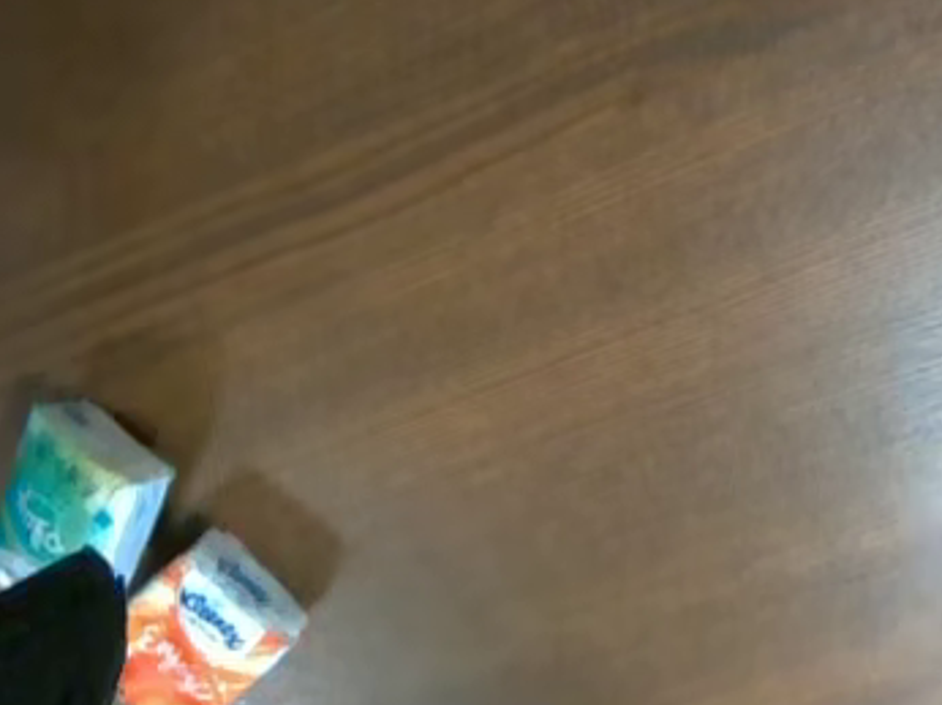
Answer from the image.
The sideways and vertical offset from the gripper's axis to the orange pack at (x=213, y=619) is 12.6 centimeters to the left and 18.5 centimeters down.
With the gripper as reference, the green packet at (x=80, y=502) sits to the left.
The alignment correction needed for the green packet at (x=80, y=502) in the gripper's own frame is 16.0 centimeters to the left and 12.3 centimeters down.
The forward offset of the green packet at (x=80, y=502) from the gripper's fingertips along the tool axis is 17.0 centimeters.
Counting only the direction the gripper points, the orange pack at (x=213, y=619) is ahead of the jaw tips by 17.8 centimeters.
